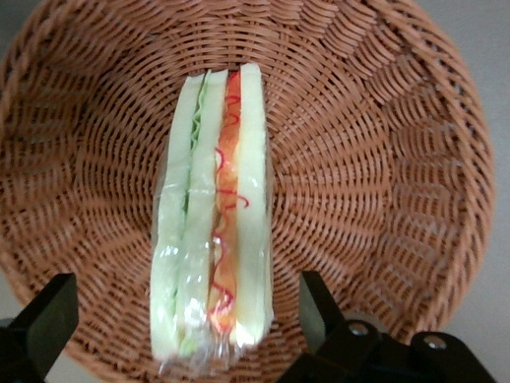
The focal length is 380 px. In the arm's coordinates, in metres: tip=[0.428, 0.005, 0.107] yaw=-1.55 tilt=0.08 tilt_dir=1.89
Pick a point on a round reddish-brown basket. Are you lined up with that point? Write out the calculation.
Round reddish-brown basket: pixel (383, 205)
Where the gripper would land: (209, 273)
Offset right in the image ~ 0.102 m
Offset up in the image ~ -0.001 m
Image right, in the arm's axes = (cos(yaw), sin(yaw)) = (cos(-1.55), sin(-1.55)) = (0.021, -1.000)
Image up, in the arm's axes = (-sin(yaw), cos(yaw)) = (1.000, 0.021)
Move = offset right * image right + offset up * image up = 0.102 * (0.021, -1.000) + (-0.001) * (1.000, 0.021) = (0.001, -0.102) m
New position = tip + move = (0.428, 0.005) + (0.001, -0.102) = (0.429, -0.097) m
Distance to move = sqrt(0.001**2 + (-0.102)**2) = 0.102 m
Lined up (within 0.02 m)? 0.102 >= 0.02, so no
